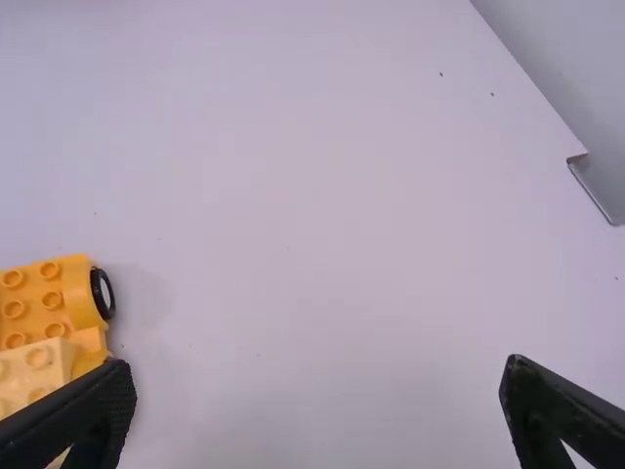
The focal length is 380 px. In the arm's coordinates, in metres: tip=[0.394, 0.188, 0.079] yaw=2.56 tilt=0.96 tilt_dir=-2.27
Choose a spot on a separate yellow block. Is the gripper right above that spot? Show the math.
Separate yellow block: pixel (35, 368)
Going straight down, the gripper lands at: (281, 413)
Offset right in the image ≈ -0.102 m
Offset up in the image ≈ 0.012 m
Image right, in the arm's axes = (cos(yaw), sin(yaw)) = (cos(2.56), sin(2.56)) = (-0.836, 0.549)
Image up, in the arm's axes = (-sin(yaw), cos(yaw)) = (-0.549, -0.836)
Move = offset right * image right + offset up * image up = -0.102 * (-0.836, 0.549) + 0.012 * (-0.549, -0.836) = (0.079, -0.066) m
Target = tip + move = (0.394, 0.188) + (0.079, -0.066) = (0.473, 0.122) m
Length of the move = sqrt(0.079^2 + (-0.066)^2) = 0.103 m
Lined up (within 0.02 m)? 0.103 >= 0.02, so no
